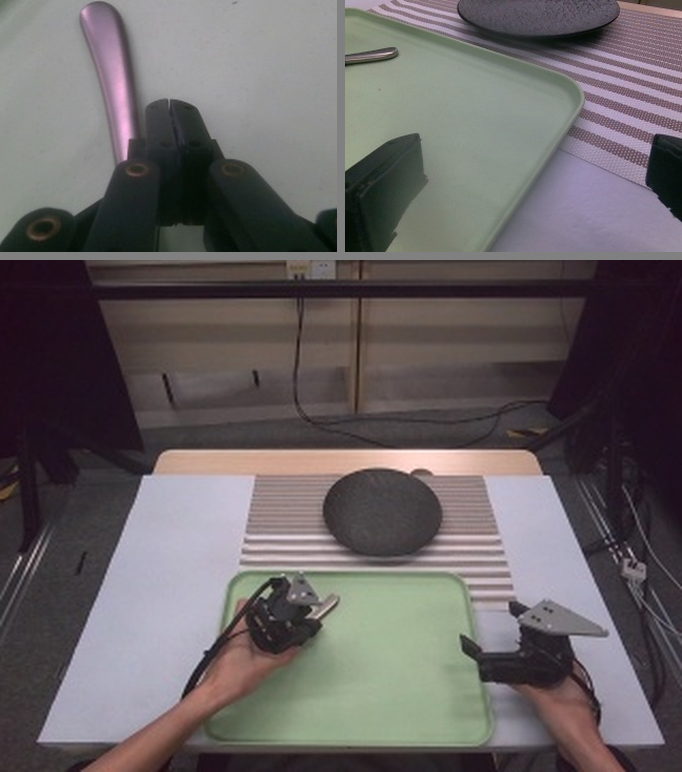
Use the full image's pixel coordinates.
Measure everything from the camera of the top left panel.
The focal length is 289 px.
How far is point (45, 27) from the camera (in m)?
0.134
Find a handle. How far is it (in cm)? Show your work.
Pixel: (108, 60)
Opposite edges: (99, 84), (131, 76)
Apparent span = √((131 - 99)² + (84 - 76)²) = 33 px
Physical span ≈ 1.4 cm
Depth = focal length · physical span / apparent span = 289 · 1.4 / 33 = 12.3 cm
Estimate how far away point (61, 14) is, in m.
0.135
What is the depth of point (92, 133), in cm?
11.8
